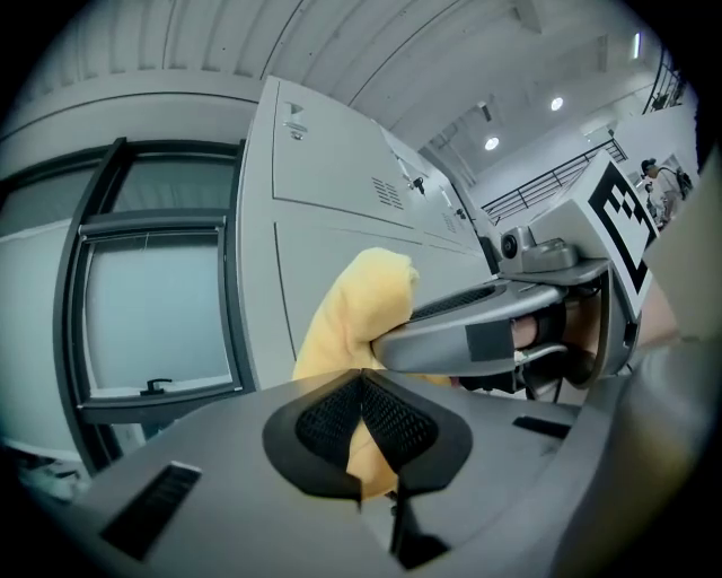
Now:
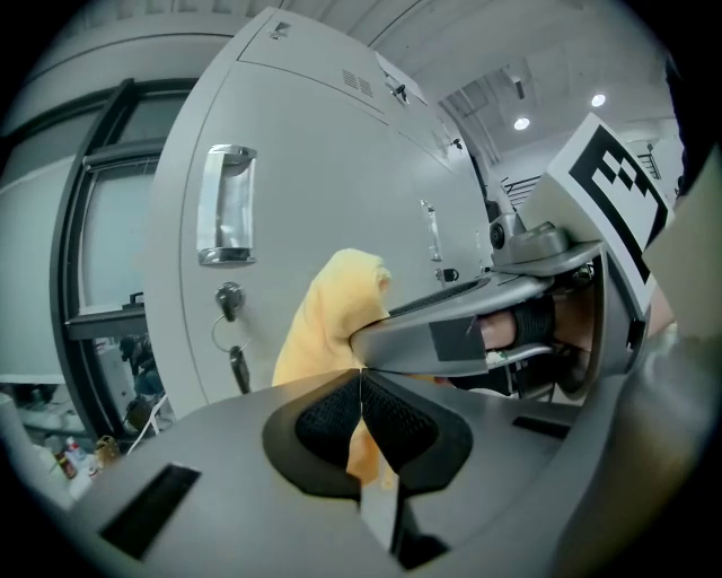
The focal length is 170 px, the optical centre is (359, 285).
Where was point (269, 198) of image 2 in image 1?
hidden
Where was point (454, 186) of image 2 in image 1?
[466, 268]
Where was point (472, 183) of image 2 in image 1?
[474, 245]
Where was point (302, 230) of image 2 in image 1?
hidden
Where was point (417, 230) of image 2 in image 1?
hidden
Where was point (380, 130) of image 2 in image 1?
[419, 257]
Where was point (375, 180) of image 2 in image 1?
hidden
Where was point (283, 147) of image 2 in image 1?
hidden
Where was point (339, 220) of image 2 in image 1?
hidden
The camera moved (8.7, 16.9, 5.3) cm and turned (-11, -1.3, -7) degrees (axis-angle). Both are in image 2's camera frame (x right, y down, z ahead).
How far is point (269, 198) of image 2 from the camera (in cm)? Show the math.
In image 1: hidden, so can't triangulate
Depth by eye ≈ 12.9 cm
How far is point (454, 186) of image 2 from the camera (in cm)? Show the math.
In image 1: (466, 268)
Lens distortion: too large to triangulate
Depth by eye ≈ 38.9 cm
